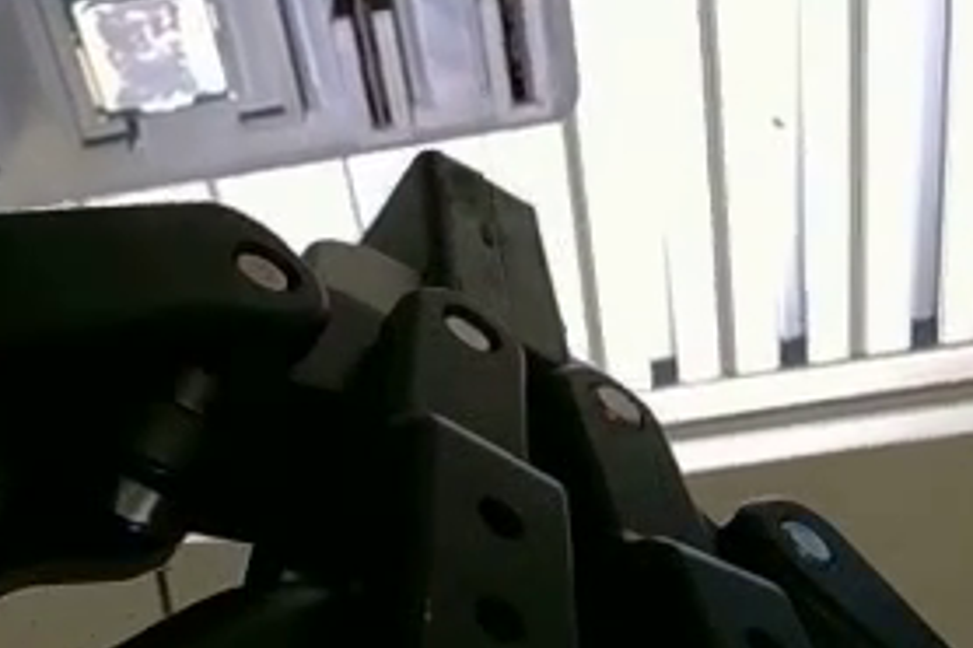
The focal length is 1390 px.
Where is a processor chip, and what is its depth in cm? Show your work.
Location: (145, 29)
Endpoints: (83, 58), (216, 31)
Size in the image = √((216 - 83)² + (58 - 31)²) = 136 px
Actual size ≈ 3.5 cm
Depth = focal length × actual size / size in the image = 1390 × 3.5 / 136 = 35.8 cm
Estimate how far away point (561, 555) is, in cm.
9.2
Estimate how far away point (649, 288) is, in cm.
41.3
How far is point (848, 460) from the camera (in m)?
0.454
